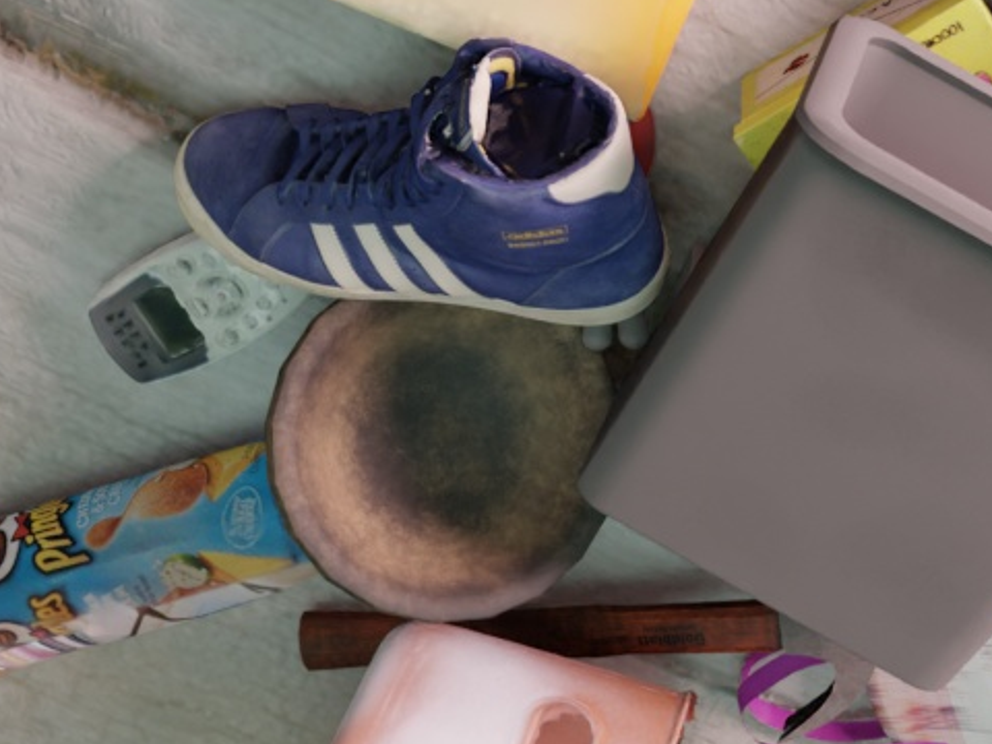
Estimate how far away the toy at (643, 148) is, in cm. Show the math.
Edge pixels: (649, 111), (594, 351)
Real size ≈ 11.2 cm
Apparent size = √((649 − 594)² + (351 − 111)²) = 246 px
Focal length ≈ 1900 px
Depth = focal length × real size / apparent size = 1900 × 11.2 / 246 = 86.5 cm
